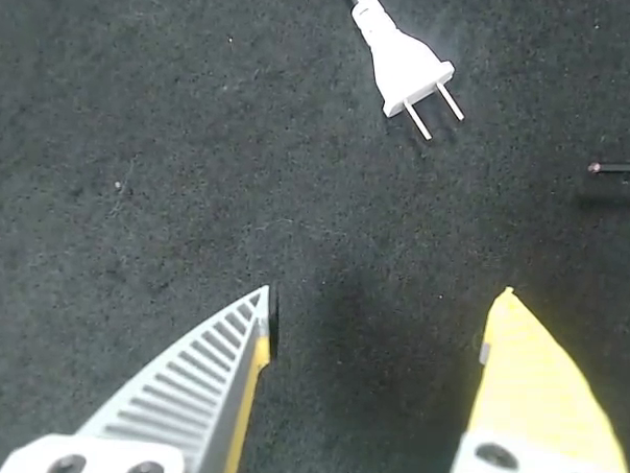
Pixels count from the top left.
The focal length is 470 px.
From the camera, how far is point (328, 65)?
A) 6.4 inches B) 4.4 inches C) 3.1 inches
A
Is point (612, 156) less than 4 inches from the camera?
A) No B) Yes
A
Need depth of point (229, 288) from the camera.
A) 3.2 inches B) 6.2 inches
B
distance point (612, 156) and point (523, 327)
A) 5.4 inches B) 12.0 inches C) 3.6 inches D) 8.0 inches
C
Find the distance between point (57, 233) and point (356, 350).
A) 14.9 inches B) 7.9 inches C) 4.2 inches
C
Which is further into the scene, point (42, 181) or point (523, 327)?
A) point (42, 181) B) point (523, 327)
A
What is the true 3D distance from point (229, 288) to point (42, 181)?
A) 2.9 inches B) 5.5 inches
A
